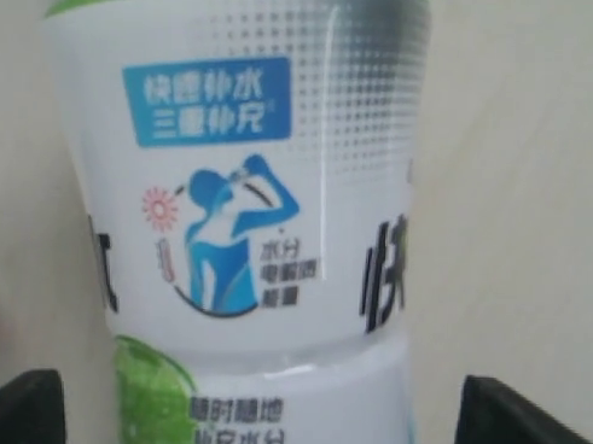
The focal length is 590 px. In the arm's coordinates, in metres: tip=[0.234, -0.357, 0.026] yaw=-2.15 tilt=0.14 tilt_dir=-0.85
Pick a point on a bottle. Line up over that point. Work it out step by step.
Bottle: at (242, 297)
Spot straight below the gripper: (270, 415)
Offset right in the picture ≈ -0.006 m
Offset up in the picture ≈ 0.032 m
Picture right, in the arm's axes = (cos(yaw), sin(yaw)) = (cos(-2.15), sin(-2.15)) = (-0.547, -0.837)
Picture up, in the arm's axes = (-sin(yaw), cos(yaw)) = (0.837, -0.547)
Move = offset right × picture right + offset up × picture up = -0.006 × (-0.547, -0.837) + 0.032 × (0.837, -0.547) = (0.030, -0.012) m
Target = tip + move = (0.234, -0.357) + (0.030, -0.012) = (0.264, -0.369) m
Length of the move = √(0.030² + (-0.012)²) = 0.032 m
Lined up before moving (within 0.02 m)? 0.032 ≥ 0.02, so no
